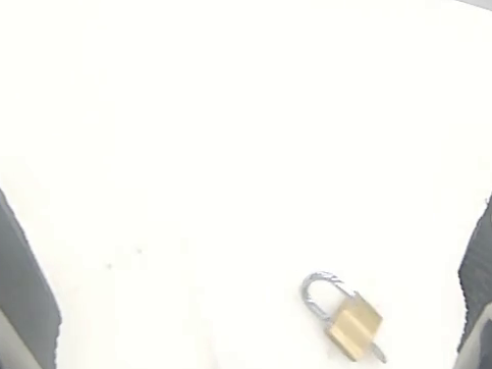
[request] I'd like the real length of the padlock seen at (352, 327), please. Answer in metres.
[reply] I make the padlock seen at (352, 327) about 0.093 m.
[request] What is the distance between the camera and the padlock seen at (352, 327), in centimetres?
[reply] Approximately 38.9 cm.
